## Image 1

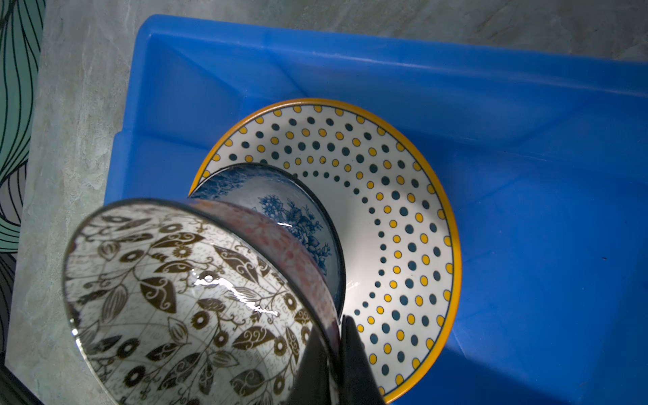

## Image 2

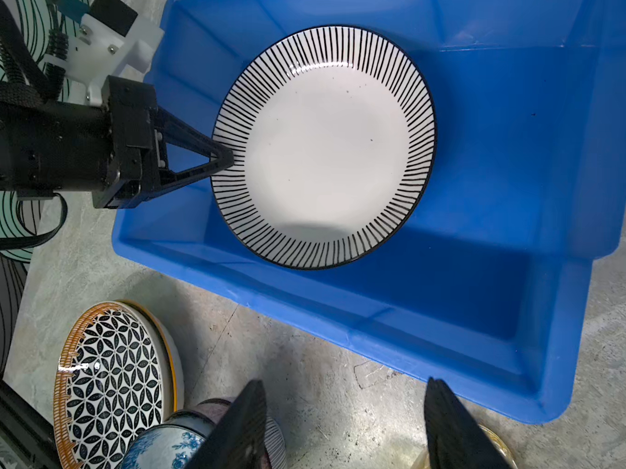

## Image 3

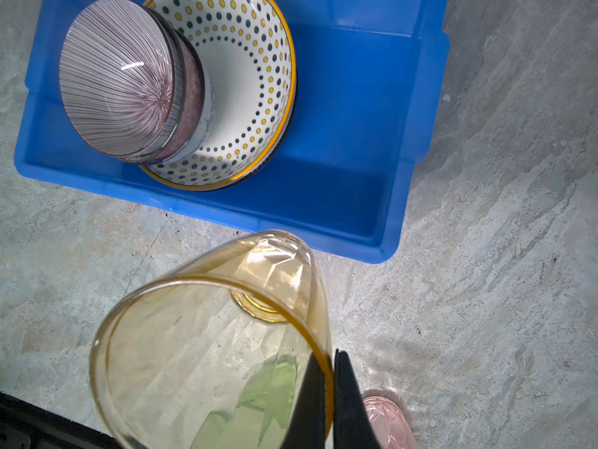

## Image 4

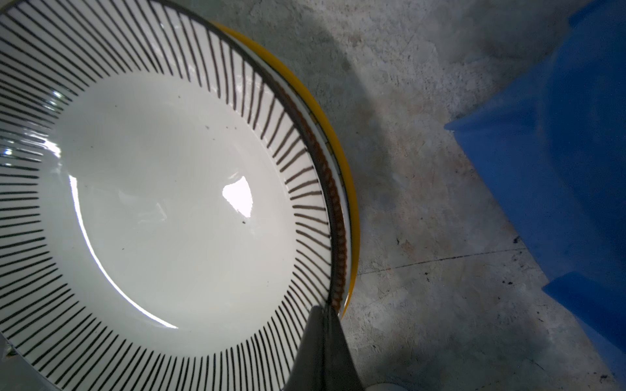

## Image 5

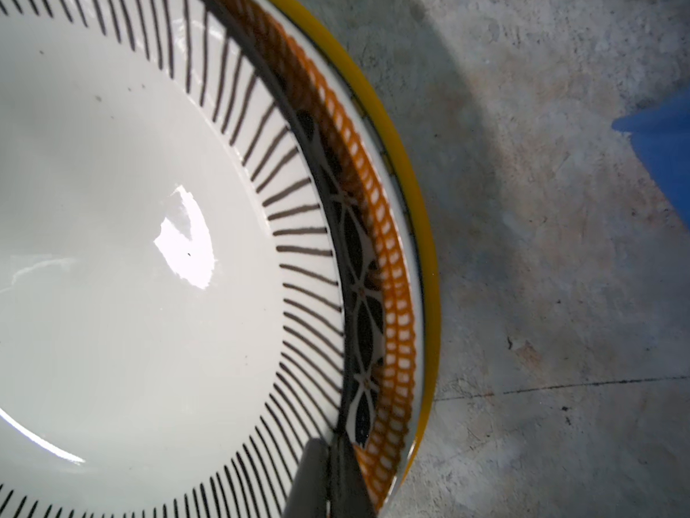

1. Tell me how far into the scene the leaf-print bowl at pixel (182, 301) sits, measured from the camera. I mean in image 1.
13.2 cm
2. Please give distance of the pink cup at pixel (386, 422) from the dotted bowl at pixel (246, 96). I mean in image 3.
35.9 cm
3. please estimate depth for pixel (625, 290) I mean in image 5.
12.5 cm
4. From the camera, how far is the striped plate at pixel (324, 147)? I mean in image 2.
29.7 cm
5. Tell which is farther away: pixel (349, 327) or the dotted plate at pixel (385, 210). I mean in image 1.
The dotted plate at pixel (385, 210)
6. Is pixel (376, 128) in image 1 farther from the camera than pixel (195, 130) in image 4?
Yes
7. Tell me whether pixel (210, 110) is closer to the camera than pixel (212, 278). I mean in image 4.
Yes
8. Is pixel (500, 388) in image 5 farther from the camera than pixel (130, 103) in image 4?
Yes
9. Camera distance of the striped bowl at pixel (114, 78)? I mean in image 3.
25.5 cm
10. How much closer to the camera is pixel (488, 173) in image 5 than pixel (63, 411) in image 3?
24.8 cm
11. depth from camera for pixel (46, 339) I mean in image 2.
54.9 cm
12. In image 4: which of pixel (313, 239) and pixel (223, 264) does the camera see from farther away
Pixel (223, 264)
